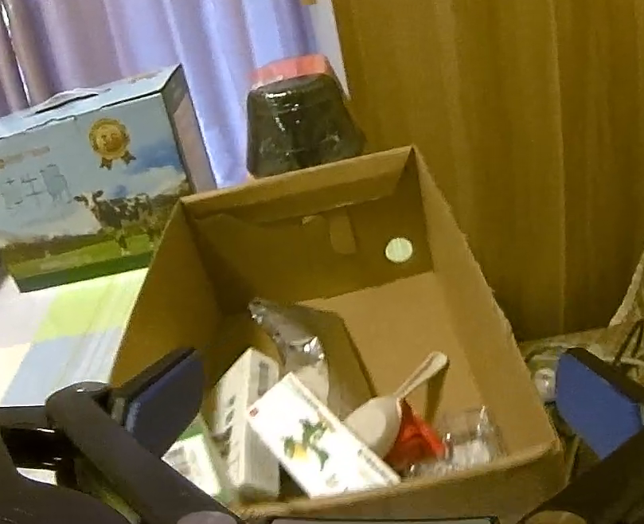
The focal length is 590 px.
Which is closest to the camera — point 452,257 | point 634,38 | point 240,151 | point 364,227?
point 452,257

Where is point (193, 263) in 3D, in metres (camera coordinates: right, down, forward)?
(-0.111, 0.003, 0.508)

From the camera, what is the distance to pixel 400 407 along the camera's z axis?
0.390 meters

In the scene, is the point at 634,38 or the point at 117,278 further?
the point at 634,38

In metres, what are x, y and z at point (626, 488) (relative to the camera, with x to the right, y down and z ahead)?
(0.036, 0.029, 0.062)

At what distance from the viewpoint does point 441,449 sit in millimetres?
366

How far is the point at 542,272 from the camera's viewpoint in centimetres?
95.1

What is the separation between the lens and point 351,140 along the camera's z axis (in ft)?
1.933

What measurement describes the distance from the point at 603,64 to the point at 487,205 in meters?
0.279

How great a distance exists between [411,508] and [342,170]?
0.326 m

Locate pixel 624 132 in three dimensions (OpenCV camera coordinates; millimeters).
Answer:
(471, -197, 831)

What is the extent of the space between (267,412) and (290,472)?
4.1 cm

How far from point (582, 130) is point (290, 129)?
0.497 metres

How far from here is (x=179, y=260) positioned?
475 millimetres

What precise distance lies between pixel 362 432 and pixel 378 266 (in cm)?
22.8

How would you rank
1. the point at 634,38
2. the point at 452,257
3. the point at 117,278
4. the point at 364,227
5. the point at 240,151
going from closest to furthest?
the point at 452,257
the point at 364,227
the point at 117,278
the point at 634,38
the point at 240,151

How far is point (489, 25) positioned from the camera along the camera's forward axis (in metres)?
0.731

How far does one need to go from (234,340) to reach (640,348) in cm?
62.3

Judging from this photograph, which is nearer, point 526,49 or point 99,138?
point 99,138

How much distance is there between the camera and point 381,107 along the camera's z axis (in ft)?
2.571

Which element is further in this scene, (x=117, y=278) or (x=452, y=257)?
(x=117, y=278)

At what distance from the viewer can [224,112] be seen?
5.117 feet

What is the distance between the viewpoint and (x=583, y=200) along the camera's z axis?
2.902ft
